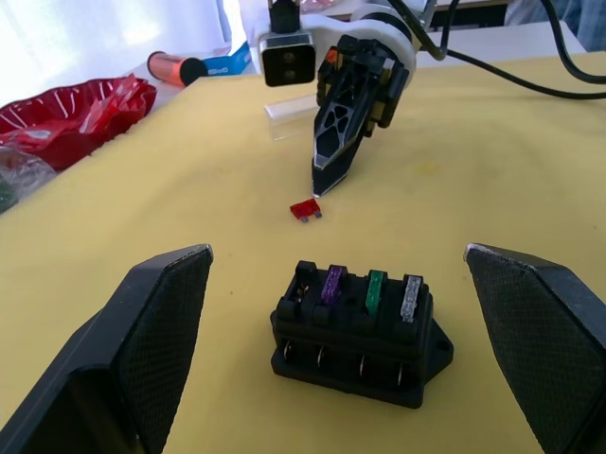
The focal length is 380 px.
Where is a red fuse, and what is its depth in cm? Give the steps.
Pixel: (308, 208)
Opposite edges: (294, 215), (318, 207)
Size in the image = √((318 − 294)² + (215 − 207)²) = 25 px
Real size ≈ 1.8 cm
Distance = focal length × real size / size in the image = 380 × 1.8 / 25 = 27.4 cm
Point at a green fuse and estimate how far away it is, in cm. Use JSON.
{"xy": [373, 297], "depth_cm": 15.1}
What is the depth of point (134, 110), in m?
0.463
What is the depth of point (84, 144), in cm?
42.5
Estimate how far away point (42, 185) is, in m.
0.376
